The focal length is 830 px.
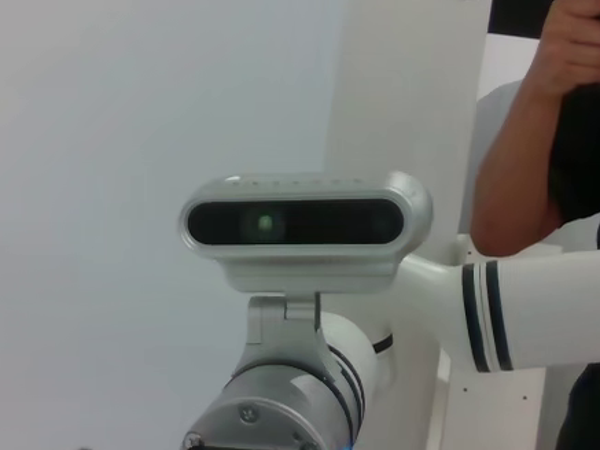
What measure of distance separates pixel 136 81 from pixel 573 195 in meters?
0.425

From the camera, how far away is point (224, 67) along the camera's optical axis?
28.65 inches

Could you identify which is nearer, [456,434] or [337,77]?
[337,77]

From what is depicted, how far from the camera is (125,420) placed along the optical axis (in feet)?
2.367

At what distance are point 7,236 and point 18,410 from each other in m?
0.152

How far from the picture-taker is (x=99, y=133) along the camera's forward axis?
2.345 ft

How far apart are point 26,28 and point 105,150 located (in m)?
0.121

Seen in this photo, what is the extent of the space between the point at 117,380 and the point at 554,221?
450mm

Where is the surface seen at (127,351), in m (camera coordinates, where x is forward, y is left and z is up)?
(0.720, 0.151, -0.111)

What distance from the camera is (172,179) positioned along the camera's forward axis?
2.372 feet

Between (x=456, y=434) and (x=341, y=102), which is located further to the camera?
(x=456, y=434)

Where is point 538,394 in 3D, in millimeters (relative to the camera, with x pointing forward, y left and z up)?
(1619, -450, -322)

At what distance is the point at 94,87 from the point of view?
713 millimetres

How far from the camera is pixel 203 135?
72.6cm

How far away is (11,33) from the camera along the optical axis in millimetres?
704

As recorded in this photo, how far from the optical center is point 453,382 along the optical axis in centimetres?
164.6

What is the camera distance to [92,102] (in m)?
0.714

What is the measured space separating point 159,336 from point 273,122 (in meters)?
0.213

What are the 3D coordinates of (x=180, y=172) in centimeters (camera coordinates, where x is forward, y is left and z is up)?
(72.4, 10.4, 4.6)

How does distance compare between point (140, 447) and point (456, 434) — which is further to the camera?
point (456, 434)

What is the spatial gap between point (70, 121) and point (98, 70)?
0.050 metres
